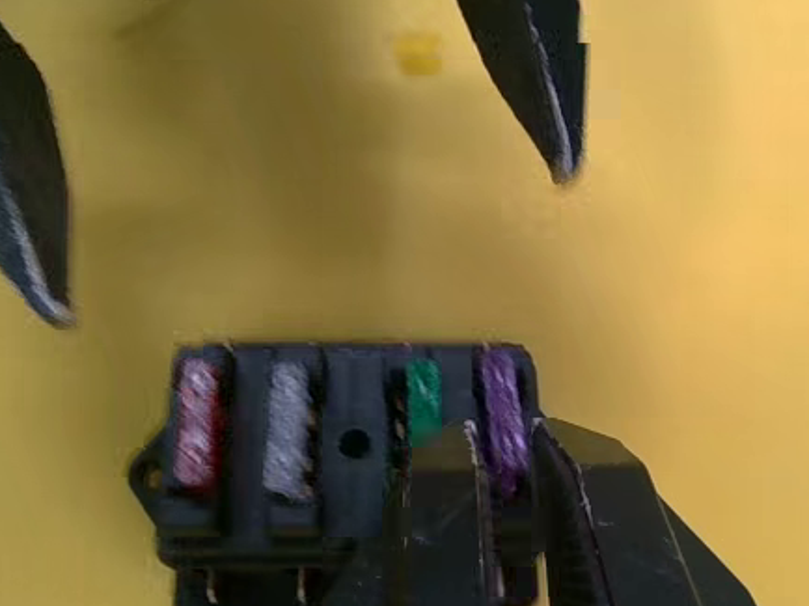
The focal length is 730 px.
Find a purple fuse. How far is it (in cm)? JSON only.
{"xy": [506, 424], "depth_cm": 12.1}
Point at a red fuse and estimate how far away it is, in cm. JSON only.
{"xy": [200, 388], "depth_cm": 12.0}
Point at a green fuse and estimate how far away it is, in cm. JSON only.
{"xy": [424, 379], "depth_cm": 12.4}
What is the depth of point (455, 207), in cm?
15.5
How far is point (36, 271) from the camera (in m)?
0.096
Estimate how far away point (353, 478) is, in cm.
12.0
